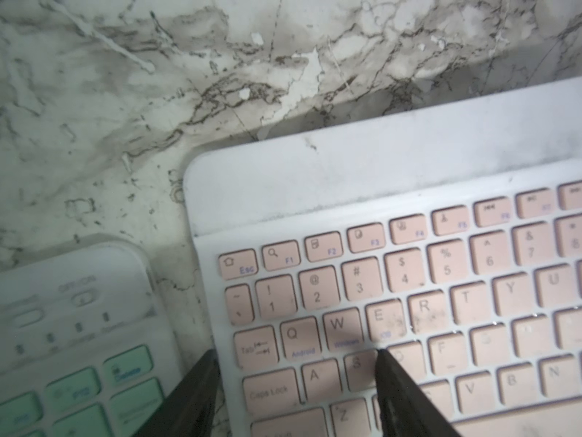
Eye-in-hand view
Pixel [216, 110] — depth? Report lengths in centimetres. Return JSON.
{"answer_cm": 9.0}
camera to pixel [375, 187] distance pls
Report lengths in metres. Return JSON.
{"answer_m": 0.084}
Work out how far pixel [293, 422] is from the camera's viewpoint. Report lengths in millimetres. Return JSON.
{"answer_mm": 78}
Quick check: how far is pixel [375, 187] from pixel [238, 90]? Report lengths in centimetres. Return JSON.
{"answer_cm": 6.0}
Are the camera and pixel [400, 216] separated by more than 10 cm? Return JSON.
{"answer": false}
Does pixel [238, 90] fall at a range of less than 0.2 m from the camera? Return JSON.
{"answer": true}
